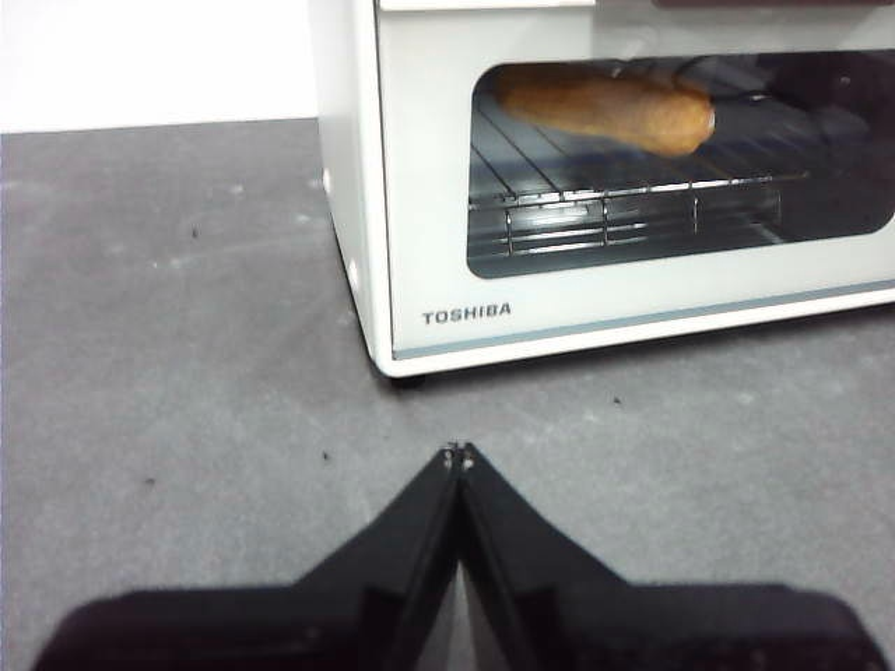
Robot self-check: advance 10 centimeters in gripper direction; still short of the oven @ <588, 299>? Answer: yes
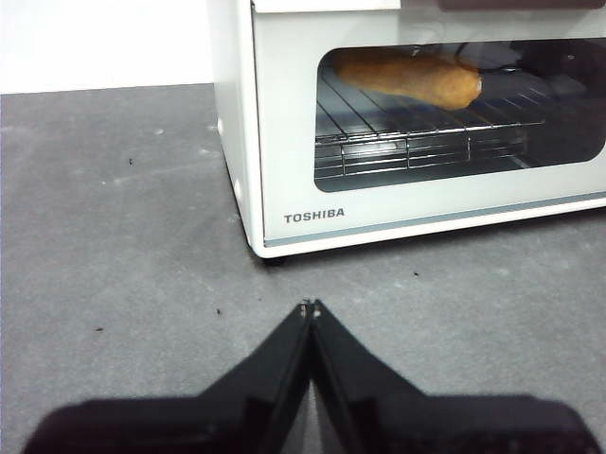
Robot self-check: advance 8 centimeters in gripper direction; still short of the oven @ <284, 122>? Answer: yes
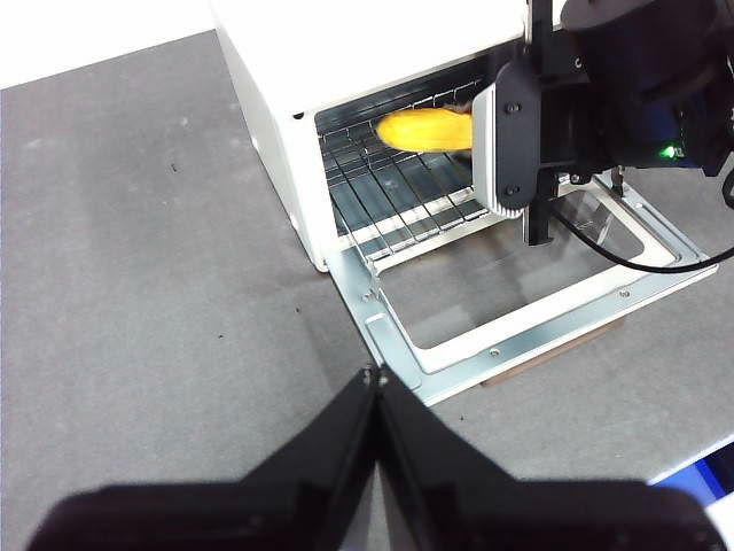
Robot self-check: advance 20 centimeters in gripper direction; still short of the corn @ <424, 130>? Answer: yes
